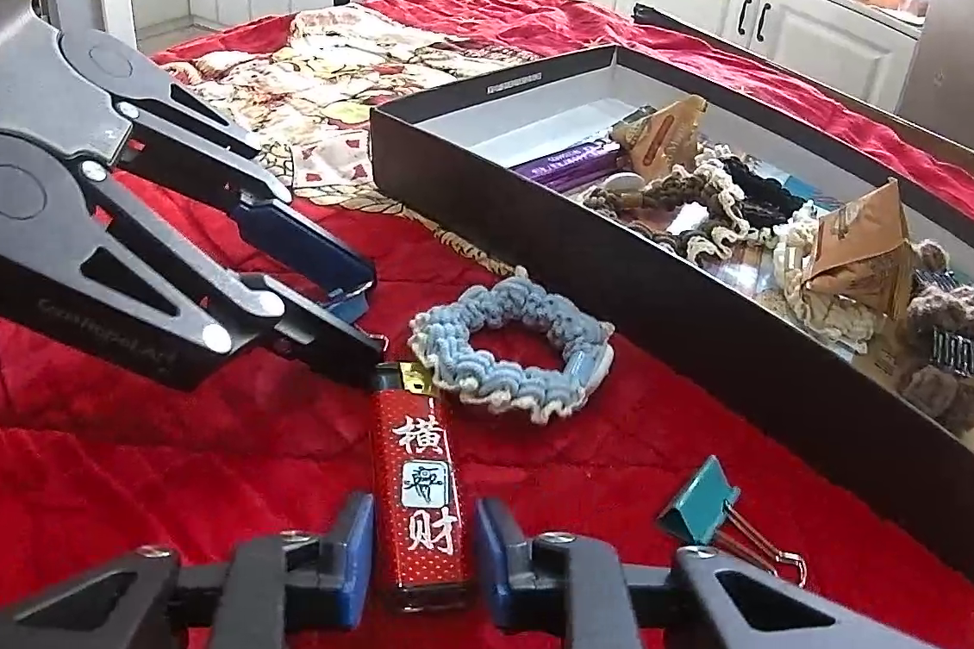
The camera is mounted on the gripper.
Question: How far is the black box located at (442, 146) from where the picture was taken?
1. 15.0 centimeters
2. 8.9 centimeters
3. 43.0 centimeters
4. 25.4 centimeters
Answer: 4

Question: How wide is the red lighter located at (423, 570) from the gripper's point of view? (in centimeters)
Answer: 1.9 centimeters

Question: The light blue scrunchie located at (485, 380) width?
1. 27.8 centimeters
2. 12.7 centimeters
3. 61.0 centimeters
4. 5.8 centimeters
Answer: 4

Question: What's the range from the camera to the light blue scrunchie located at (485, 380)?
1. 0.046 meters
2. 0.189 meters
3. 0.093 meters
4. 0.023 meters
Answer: 2

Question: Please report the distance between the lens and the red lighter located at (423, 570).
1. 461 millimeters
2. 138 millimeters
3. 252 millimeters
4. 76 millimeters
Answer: 2

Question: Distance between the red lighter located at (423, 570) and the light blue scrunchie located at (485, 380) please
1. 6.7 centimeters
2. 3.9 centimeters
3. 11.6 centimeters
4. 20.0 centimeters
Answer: 1

